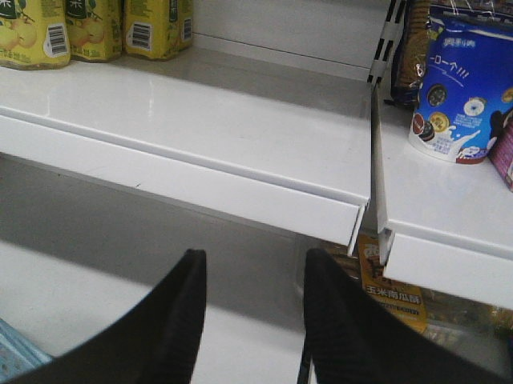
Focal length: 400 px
<question>Tell me the along-axis distance from the gripper's tips to the yellow label at <34, 43>. Answer in millimetres.</question>
<answer>296</answer>
<question>Tell me whether the yellow label at <34, 43> is above or below the gripper axis in the wrist view, and how far. Answer in millimetres.</question>
<answer>up: 56</answer>
<question>left or right of the gripper, the yellow label at <34, 43>?</question>
<answer>left</answer>
